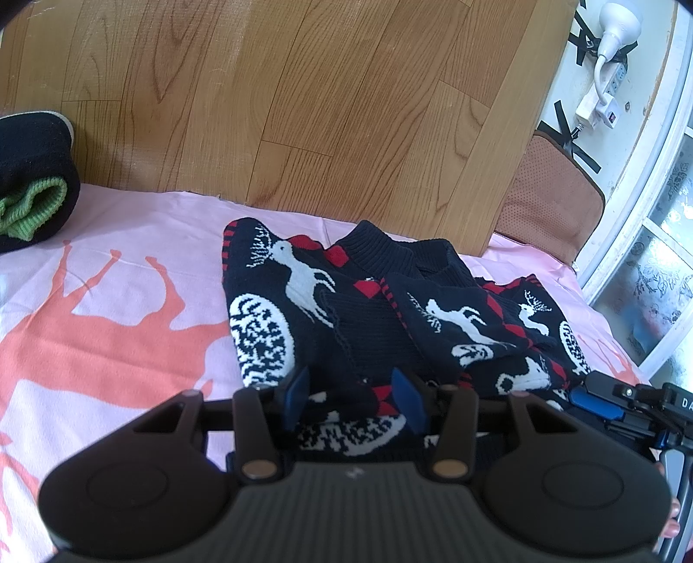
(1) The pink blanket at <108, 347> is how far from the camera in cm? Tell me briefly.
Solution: 14.5 cm from the camera.
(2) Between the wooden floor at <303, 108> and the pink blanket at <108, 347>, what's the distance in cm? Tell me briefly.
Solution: That's roughly 31.4 cm.
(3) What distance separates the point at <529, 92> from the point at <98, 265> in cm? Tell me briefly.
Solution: My estimate is 56.5 cm.
